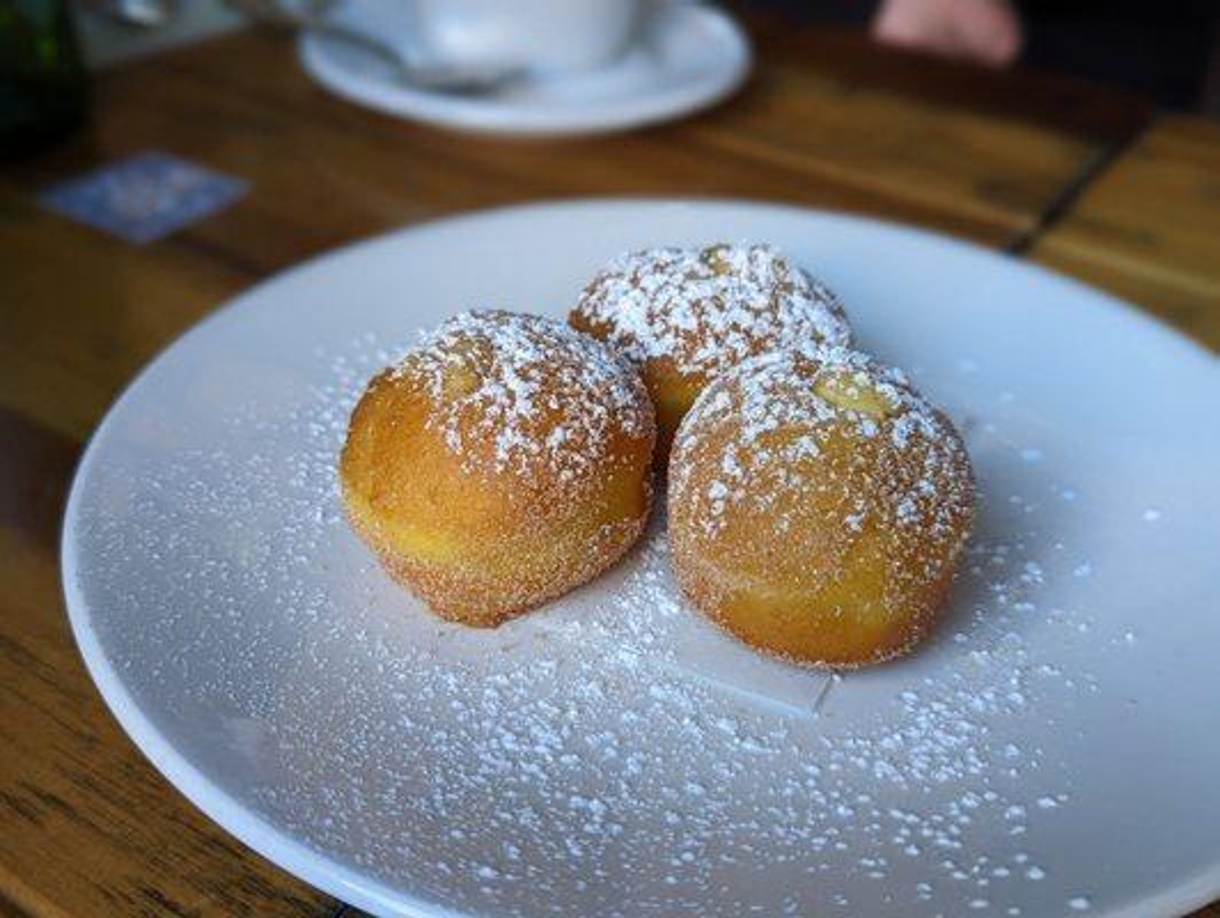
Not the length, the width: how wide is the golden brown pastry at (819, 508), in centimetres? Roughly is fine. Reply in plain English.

About 6 centimeters, judging by the image.

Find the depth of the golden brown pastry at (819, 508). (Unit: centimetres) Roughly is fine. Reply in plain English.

Roughly 37 centimeters.

